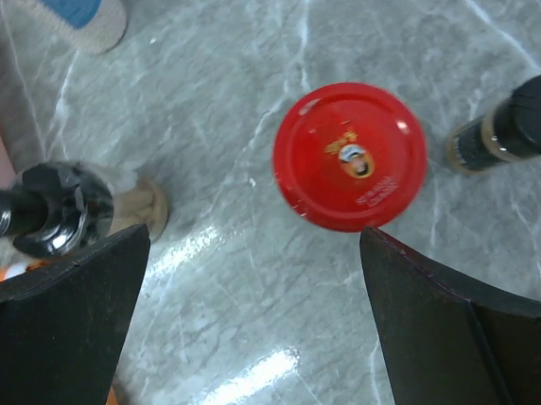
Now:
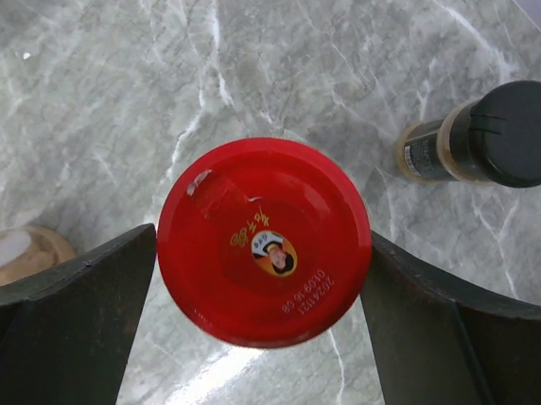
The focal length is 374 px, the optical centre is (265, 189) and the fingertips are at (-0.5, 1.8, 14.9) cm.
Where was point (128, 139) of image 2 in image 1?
[222, 112]
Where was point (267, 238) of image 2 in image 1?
[352, 150]
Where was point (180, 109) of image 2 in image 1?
[267, 93]
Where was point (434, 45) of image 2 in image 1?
[487, 61]
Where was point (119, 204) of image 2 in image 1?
[207, 164]
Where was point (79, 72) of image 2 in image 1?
[191, 57]
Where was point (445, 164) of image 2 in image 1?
[489, 146]
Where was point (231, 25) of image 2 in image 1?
[317, 30]
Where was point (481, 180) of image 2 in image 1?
[520, 159]
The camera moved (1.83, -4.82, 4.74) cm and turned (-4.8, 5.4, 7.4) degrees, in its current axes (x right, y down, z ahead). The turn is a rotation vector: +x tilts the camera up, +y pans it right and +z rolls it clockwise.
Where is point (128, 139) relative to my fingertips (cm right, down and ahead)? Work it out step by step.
Match in image 1: (222, 112)
Lens distortion: small
Without the rotation = (222, 112) rotated by (4.8, -5.4, -7.4) degrees = (173, 86)
Parallax in y = 86 - 139 = -53 px
Pixels from centre = 86 - 189 = -103 px
Depth = (focal length × move down - pixels from centre × move ahead) / parallax = (374 × (-4.82) - (-103) × 4.74) / (-53) = (-1802.68 - (-488.22)) / (-53) = -1314.46 / (-53) = 24.8 cm
Right of the camera = (x - centre x) × depth / focal length = (128 - 265) × 24.8 / 374 = -9.1 cm
Down from the camera = (y - centre y) × depth / focal length = (139 - 189) × 24.8 / 374 = -3.3 cm
From the fingertips = (right, down, depth) - fingertips = (-9.1, -3.3, 24.8) - (-0.5, 1.8, 14.9) = (-8.6, -5.1, 9.9) cm
Would the fingertips close on that exact spot? no
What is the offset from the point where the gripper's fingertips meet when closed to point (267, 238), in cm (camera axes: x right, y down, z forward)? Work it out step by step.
Match in image 1: (352, 150)
Lens distortion: small
Without the rotation = (352, 150) rotated by (4.8, -5.4, -7.4) degrees = (309, 110)
Parallax in y = 110 - 238 = -128 px
Pixels from centre = 110 - 189 = -79 px
Depth = (focal length × move down - pixels from centre × move ahead) / parallax = (374 × (-4.82) - (-79) × 4.74) / (-128) = (-1802.68 - (-374.46)) / (-128) = -1428.22 / (-128) = 11.2 cm
Right of the camera = (x - centre x) × depth / focal length = (267 - 265) × 11.2 / 374 = 0.1 cm
Down from the camera = (y - centre y) × depth / focal length = (238 - 189) × 11.2 / 374 = 1.5 cm
From the fingertips = (right, down, depth) - fingertips = (0.1, 1.5, 11.2) - (-0.5, 1.8, 14.9) = (0.6, -0.3, -3.7) cm
Would the fingertips close on that exact spot? no
